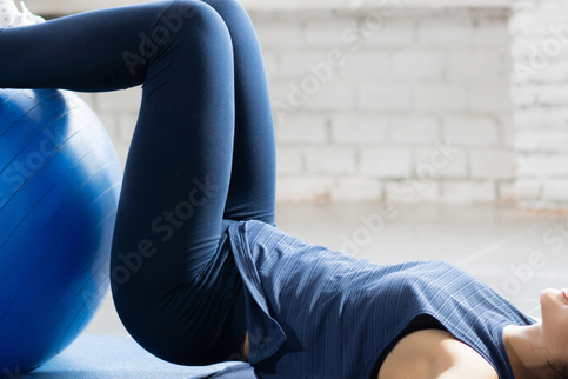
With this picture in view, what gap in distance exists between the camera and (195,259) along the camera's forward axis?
2485 millimetres

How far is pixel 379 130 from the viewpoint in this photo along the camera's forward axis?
5361 mm

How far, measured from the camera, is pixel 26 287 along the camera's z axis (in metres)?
2.58

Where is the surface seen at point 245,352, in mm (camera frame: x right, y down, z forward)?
(-73, 308, 2557)

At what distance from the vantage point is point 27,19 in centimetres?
276

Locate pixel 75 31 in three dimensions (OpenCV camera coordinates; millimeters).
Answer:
(-382, -290, 2493)

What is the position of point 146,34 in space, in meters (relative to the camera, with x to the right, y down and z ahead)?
(-0.25, -0.28, 2.47)

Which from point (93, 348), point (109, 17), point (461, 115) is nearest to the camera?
point (109, 17)

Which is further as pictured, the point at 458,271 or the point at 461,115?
the point at 461,115

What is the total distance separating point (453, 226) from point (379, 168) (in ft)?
2.26

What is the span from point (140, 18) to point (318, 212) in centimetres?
276

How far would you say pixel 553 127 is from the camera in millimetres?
4910

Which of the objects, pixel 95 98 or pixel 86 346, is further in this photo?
pixel 95 98

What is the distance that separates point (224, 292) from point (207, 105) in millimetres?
352

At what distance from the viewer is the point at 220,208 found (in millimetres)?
2512

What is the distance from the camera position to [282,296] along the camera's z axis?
8.13 feet

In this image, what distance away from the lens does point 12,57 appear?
252 centimetres

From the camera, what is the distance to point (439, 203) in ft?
17.5

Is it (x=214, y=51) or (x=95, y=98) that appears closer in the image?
(x=214, y=51)

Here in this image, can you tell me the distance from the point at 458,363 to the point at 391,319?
0.50 ft

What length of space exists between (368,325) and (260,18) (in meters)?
3.26

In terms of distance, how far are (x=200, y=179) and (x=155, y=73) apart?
21 centimetres

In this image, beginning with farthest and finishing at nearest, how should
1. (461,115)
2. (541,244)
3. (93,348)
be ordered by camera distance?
(461,115) → (541,244) → (93,348)
